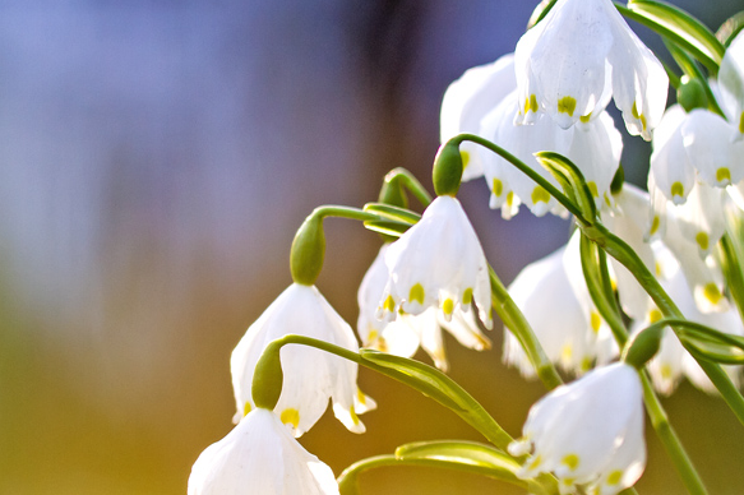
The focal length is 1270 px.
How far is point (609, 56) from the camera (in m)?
0.205
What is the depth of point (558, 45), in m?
0.202
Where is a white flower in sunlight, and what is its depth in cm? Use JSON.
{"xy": [588, 63], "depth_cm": 20.2}
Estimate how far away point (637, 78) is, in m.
0.212
